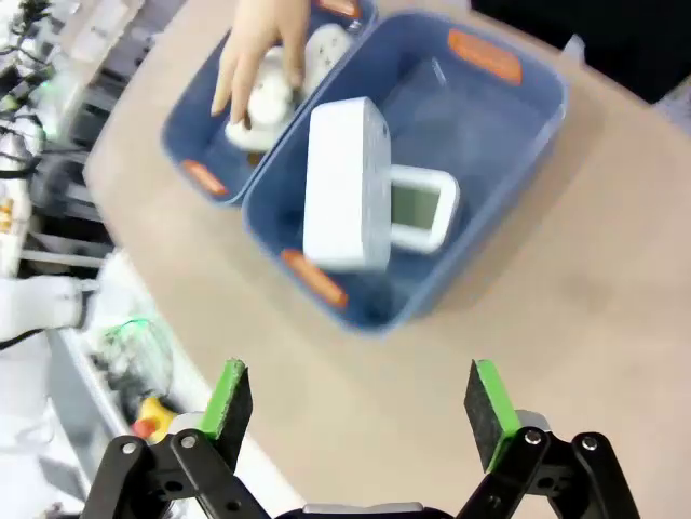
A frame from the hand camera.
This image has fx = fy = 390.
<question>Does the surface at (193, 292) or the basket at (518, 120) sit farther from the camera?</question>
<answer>The surface at (193, 292) is more distant.</answer>
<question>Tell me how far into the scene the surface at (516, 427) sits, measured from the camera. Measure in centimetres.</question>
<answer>9.7 centimetres from the camera.</answer>
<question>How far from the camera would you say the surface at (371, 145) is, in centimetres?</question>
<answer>Around 29.9 centimetres.</answer>
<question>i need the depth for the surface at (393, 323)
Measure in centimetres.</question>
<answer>It's 29.5 centimetres away.</answer>
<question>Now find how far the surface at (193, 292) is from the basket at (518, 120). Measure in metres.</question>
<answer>approx 0.475 metres</answer>
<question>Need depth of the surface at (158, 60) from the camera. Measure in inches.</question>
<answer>Estimated at 26.8 inches.</answer>
